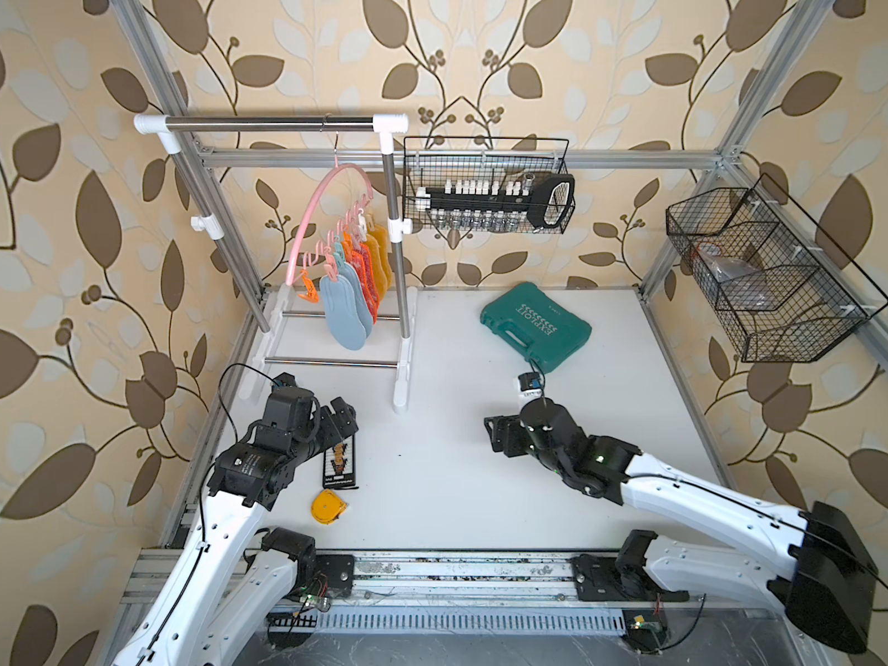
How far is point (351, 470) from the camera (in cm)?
87.5
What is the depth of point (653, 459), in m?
0.550
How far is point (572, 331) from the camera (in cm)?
106.9
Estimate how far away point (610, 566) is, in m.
0.755
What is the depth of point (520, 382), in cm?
73.0
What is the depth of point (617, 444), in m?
0.586
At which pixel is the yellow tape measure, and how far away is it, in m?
(326, 508), 0.824 m
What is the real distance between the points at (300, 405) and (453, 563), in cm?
45.6
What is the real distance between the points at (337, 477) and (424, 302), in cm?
54.3
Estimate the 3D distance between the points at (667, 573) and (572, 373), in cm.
50.7
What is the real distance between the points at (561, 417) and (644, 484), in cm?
12.9
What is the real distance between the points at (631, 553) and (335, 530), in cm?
54.6
